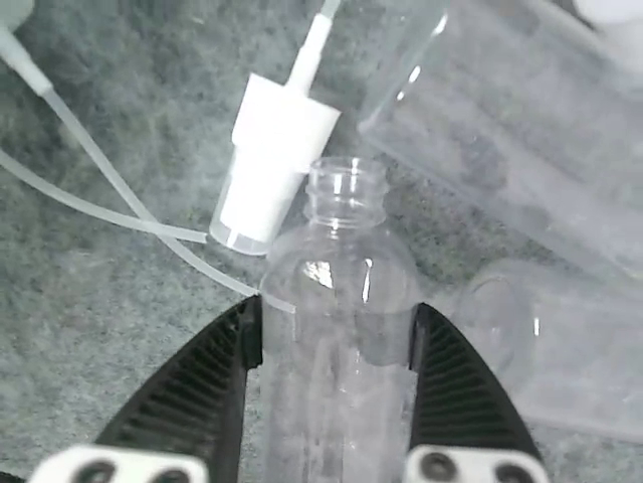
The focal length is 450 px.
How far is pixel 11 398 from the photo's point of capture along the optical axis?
0.158m

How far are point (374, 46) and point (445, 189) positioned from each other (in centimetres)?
4.3

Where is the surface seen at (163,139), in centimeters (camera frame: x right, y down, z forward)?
(-4.6, -2.8, 12.3)

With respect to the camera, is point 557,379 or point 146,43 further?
point 557,379

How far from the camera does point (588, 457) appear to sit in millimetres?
165

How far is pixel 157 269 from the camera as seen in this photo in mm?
138

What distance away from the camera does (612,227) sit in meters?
0.132

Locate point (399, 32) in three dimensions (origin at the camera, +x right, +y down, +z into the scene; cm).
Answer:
(1.7, -5.3, 11.4)

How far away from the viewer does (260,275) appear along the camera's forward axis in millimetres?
140

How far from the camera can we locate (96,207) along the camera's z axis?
13.0 cm

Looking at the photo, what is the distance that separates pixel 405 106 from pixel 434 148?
0.046 feet

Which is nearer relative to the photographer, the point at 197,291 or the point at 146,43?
the point at 146,43

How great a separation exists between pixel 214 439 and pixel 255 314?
4.3cm

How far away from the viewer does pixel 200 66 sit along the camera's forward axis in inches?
4.59

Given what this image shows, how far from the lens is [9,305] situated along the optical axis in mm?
144

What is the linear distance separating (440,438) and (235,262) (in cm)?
7.9

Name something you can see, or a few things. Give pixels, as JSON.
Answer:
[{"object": "clear bottle", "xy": [343, 292]}]
